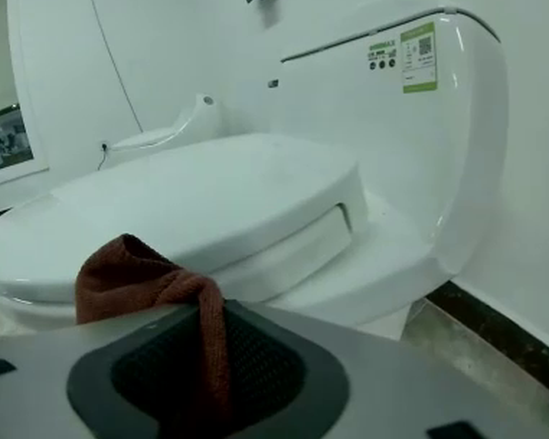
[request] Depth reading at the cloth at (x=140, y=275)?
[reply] 102 mm
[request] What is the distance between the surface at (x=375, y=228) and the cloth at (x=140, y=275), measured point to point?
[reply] 224 mm
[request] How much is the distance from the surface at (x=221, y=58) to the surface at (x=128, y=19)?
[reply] 903 mm
